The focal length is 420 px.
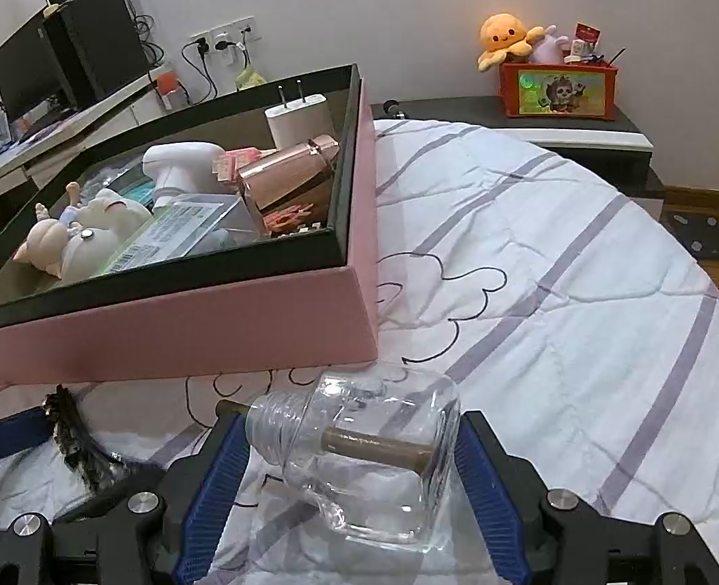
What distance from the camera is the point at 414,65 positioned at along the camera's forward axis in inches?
46.56

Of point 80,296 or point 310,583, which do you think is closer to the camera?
point 310,583

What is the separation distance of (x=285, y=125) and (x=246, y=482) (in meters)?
0.208

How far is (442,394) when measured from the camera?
0.109 m

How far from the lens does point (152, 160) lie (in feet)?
0.794

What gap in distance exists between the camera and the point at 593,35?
943 millimetres

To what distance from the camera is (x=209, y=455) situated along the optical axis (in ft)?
0.294

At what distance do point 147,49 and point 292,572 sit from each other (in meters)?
1.636

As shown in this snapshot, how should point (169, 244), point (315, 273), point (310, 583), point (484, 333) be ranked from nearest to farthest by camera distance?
point (310, 583) → point (315, 273) → point (484, 333) → point (169, 244)

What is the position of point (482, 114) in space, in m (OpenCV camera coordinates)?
(0.347, -0.504, 1.080)

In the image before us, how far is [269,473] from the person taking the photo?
13.1 centimetres

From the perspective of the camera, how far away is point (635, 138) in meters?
0.875

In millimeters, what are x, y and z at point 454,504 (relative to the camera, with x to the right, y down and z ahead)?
(28, 62, 111)

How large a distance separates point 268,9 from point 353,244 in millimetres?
1345

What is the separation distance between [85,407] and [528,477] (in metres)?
0.194

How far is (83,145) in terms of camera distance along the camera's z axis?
93.8 cm

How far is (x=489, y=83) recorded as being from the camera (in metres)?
1.173

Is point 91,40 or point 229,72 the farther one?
point 229,72

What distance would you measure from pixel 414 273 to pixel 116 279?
124mm

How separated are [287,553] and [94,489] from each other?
87 mm

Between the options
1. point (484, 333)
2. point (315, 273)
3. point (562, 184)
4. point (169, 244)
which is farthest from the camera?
point (562, 184)

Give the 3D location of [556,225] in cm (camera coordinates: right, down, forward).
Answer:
(9.8, -3.4, 19.1)
